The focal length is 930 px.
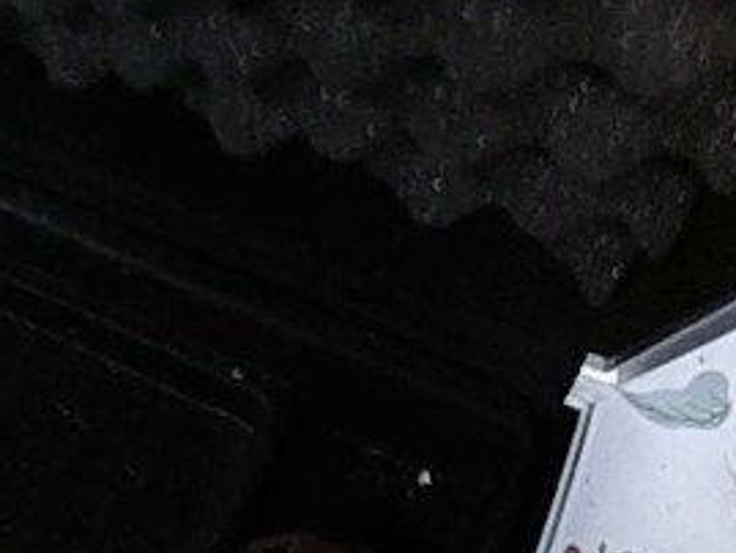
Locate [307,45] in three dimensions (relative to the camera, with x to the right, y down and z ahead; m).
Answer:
(-0.008, -0.030, 0.117)

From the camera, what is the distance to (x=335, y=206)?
0.16 meters

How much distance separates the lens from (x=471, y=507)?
16.5 cm

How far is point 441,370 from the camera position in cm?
15.3

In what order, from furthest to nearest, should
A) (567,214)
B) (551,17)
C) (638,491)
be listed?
(638,491)
(567,214)
(551,17)

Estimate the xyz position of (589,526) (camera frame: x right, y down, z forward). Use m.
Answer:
(0.046, 0.051, 0.183)

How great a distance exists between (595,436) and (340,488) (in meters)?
0.06

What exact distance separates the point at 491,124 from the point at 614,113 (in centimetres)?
2.0

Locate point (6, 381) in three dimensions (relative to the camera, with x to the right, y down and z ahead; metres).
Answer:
(-0.069, 0.021, 0.169)

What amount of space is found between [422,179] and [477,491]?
0.06m

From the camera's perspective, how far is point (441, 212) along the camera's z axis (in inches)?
5.91

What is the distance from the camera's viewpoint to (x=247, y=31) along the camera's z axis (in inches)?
4.74

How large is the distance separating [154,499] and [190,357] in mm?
27

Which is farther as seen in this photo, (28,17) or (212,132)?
(212,132)

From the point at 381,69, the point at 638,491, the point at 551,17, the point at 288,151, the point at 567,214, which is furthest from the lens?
the point at 638,491

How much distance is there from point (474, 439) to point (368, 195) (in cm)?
4.6

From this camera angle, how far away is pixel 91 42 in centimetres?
14.1

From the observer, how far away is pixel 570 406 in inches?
6.21

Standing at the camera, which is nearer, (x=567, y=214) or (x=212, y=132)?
(x=567, y=214)

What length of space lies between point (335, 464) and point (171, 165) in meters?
0.06

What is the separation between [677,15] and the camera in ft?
0.28

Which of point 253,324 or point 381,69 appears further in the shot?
point 253,324

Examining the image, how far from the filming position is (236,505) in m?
0.15
